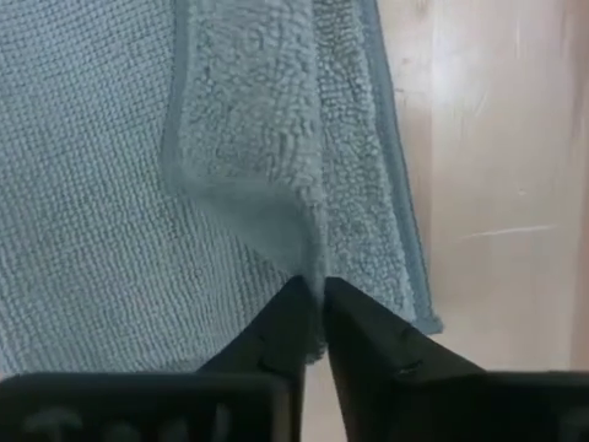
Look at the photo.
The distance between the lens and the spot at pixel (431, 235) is 4.8 inches.
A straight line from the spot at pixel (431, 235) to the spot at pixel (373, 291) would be 1.0 inches long.
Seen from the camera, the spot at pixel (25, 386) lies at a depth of 1.3 inches.
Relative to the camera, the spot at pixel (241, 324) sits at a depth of 4.7 inches.
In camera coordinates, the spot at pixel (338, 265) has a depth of 4.5 inches.
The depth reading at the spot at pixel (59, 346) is 4.7 inches.
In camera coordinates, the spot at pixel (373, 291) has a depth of 4.7 inches.
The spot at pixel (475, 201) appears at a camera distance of 4.7 inches.
